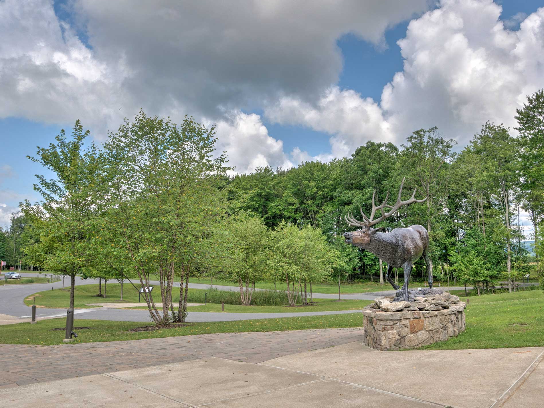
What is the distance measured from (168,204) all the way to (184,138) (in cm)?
255

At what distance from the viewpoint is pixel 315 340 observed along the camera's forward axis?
11.2 meters

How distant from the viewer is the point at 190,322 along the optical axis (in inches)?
747

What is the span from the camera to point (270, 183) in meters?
70.8

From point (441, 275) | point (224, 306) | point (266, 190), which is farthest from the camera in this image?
point (266, 190)

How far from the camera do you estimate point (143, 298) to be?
124ft

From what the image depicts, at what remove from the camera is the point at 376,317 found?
367 inches

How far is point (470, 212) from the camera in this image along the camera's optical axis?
56.2 metres

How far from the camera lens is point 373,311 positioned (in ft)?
31.4

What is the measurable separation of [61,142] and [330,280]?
33.4 meters

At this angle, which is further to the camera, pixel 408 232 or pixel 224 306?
pixel 224 306

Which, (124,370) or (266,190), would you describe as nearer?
(124,370)

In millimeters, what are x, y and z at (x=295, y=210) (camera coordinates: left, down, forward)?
(-3397, 772, 66911)

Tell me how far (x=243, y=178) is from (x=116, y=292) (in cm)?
2883

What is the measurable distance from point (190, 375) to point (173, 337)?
5822mm

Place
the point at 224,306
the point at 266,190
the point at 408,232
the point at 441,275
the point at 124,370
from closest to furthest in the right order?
the point at 124,370, the point at 408,232, the point at 224,306, the point at 441,275, the point at 266,190

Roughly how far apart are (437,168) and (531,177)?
30.5ft

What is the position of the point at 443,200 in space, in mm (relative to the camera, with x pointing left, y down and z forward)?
(-19153, -380, 53040)

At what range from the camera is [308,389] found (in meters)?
6.44

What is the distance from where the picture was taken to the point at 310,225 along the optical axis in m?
63.8

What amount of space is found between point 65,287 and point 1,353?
140 ft

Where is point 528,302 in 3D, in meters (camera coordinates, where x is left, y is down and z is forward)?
(-9.43, 3.59, 17.49)

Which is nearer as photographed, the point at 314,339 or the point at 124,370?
the point at 124,370
